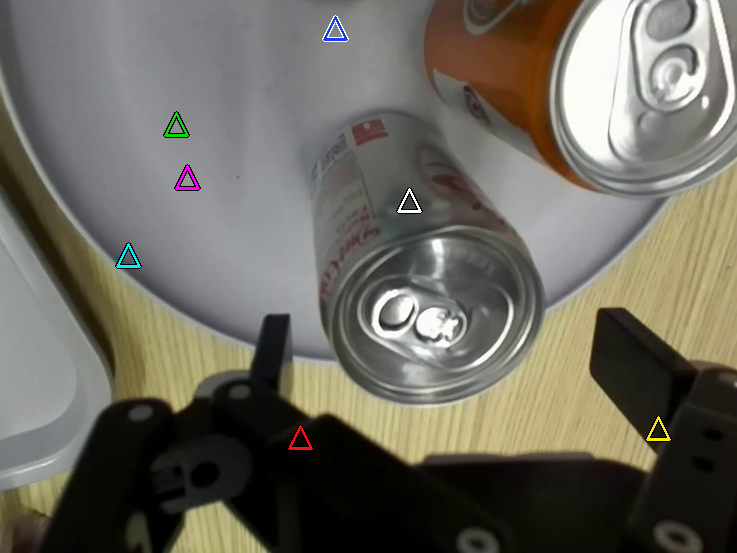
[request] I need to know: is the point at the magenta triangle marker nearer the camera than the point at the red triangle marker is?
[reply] No
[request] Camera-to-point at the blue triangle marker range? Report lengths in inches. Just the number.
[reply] 8.0
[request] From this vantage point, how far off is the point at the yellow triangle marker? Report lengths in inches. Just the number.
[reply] 5.2
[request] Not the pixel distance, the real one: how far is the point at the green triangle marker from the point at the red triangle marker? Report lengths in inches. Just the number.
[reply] 6.3
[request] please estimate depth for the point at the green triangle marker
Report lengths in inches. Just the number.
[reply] 8.3
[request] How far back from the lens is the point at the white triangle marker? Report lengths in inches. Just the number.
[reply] 5.6
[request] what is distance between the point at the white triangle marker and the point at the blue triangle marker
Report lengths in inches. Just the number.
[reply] 3.8
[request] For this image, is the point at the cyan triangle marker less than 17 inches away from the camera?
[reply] Yes
